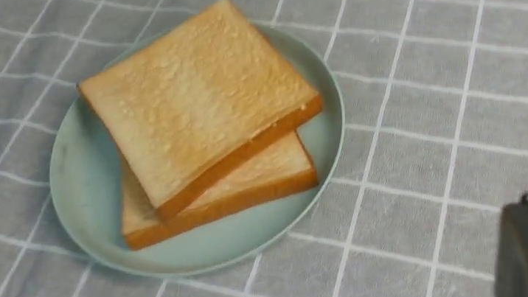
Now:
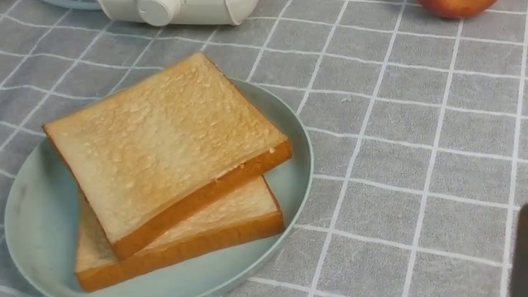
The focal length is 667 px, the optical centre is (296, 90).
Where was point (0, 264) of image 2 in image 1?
[50, 223]
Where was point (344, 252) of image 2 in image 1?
[377, 206]
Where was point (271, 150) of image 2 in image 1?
[303, 107]
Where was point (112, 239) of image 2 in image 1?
[155, 203]
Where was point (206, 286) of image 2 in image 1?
[247, 242]
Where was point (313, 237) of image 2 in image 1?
[346, 191]
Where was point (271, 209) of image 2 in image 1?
[305, 167]
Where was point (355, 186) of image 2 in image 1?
[386, 137]
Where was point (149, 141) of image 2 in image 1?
[181, 99]
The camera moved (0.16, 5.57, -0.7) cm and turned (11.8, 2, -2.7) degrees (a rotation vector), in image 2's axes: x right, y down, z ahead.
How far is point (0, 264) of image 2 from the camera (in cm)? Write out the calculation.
In image 1: (50, 223)
Lens distortion: small
With the camera's turn undone = (50, 223) rotated by (-11.8, -2, 2.7) degrees = (-4, 364)
Parallax in y = 364 − 264 = 100 px
Pixels from centre = 364 − 90 = 274 px
Depth = (focal length × move down − pixels from centre × move ahead) / parallax = (667 × 5.57 − 274 × (-0.7)) / 100 = (3715.19 − (-191.8)) / 100 = 3906.99 / 100 = 39.1 cm
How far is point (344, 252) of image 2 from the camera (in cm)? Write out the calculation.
In image 1: (377, 206)
Lens distortion: small
With the camera's turn undone = (377, 206) rotated by (-11.8, -2, 2.7) degrees = (348, 358)
Parallax in y = 358 − 252 = 106 px
Pixels from centre = 358 − 90 = 268 px
Depth = (focal length × move down − pixels from centre × move ahead) / parallax = (667 × 5.57 − 268 × (-0.7)) / 106 = (3715.19 − (-187.6)) / 106 = 3902.79 / 106 = 36.8 cm
